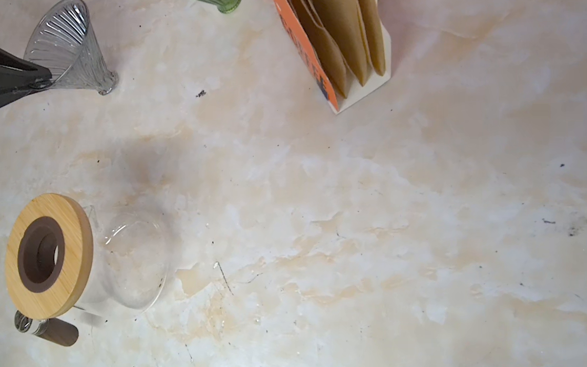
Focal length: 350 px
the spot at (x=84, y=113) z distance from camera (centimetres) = 44
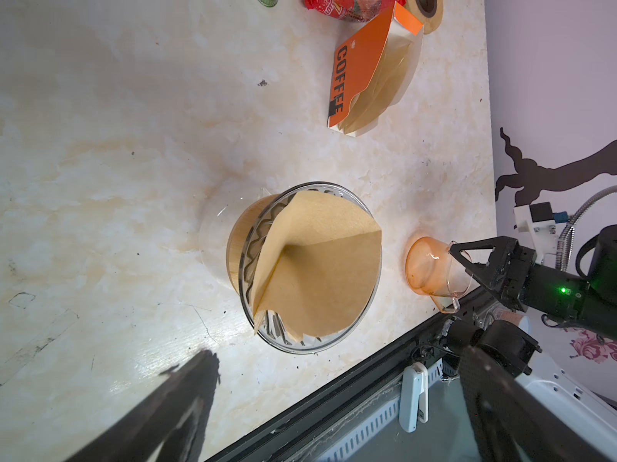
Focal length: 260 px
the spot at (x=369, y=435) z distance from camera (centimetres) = 45
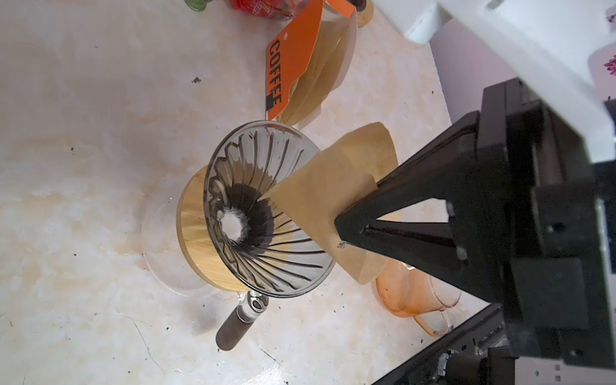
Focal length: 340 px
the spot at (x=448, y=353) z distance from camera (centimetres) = 58
